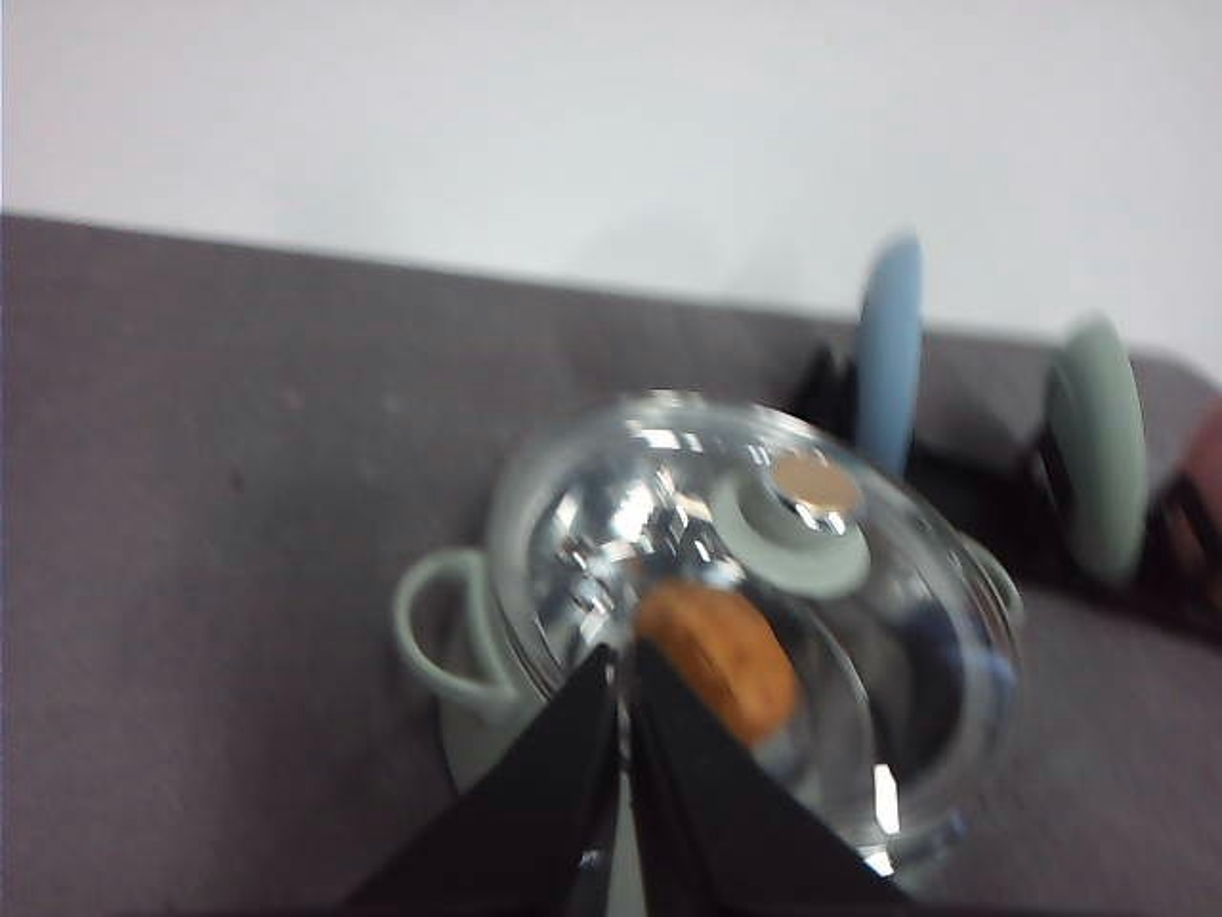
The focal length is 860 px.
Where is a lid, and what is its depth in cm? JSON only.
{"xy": [663, 486], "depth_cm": 47.1}
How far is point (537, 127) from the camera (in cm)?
72.3
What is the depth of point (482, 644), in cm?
33.8
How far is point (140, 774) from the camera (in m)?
0.388
